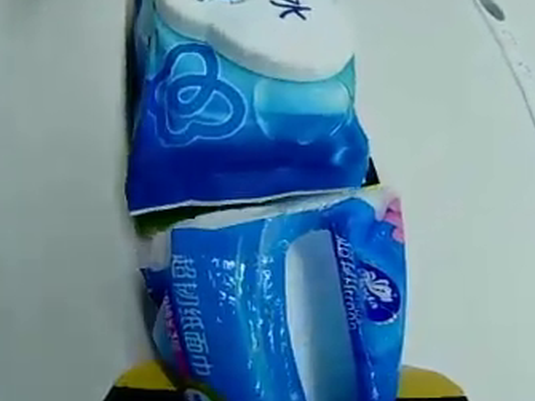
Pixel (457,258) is 0 in above the tabletop.
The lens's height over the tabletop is 6 in.
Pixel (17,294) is 0 in above the tabletop.
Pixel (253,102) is 2 in above the tabletop.
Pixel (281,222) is 3 in above the tabletop.
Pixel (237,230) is 3 in above the tabletop.
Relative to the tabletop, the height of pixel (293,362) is 3 in.
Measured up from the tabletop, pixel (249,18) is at 3 in.
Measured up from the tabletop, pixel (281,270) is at 3 in.
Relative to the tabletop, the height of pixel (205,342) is 3 in.
